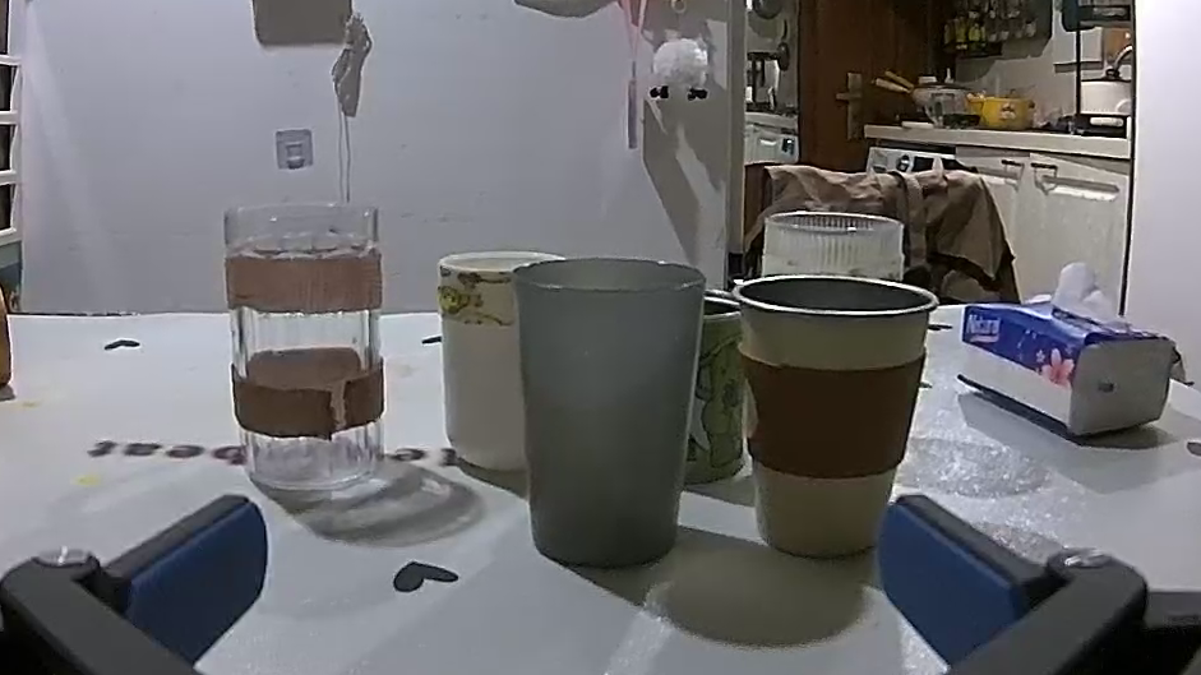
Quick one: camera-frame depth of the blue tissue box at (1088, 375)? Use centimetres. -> 49.1 centimetres
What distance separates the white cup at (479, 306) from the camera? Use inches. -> 17.8 inches
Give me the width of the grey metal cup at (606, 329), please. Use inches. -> 2.5 inches
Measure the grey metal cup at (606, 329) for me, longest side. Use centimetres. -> 13.0 centimetres
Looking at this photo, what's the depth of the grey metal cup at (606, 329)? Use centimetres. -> 35.0 centimetres
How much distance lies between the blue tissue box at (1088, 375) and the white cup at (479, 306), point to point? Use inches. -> 13.6 inches
